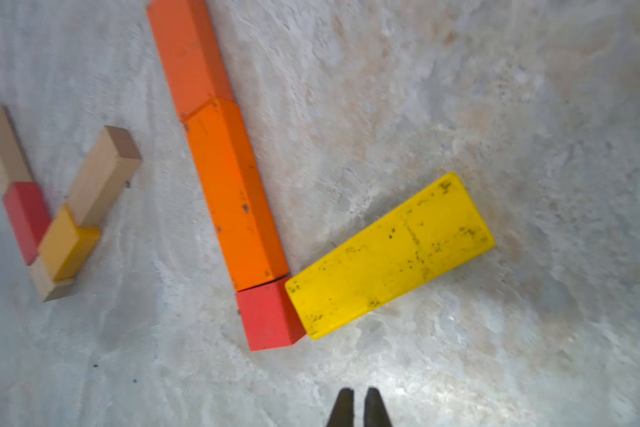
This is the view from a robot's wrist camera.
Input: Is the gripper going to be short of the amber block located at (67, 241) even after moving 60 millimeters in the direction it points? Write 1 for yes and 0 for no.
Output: 1
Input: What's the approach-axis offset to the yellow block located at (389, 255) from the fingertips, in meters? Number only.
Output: 0.043
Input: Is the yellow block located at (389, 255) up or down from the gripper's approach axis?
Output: up
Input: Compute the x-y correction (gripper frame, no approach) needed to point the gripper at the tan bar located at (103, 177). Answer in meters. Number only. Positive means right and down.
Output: -0.170, -0.033
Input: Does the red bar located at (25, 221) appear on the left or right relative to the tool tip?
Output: left
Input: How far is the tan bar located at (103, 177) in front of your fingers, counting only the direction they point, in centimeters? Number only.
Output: 12.5
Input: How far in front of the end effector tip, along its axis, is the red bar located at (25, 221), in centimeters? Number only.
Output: 15.5
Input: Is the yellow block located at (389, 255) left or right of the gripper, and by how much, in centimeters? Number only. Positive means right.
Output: +1.0
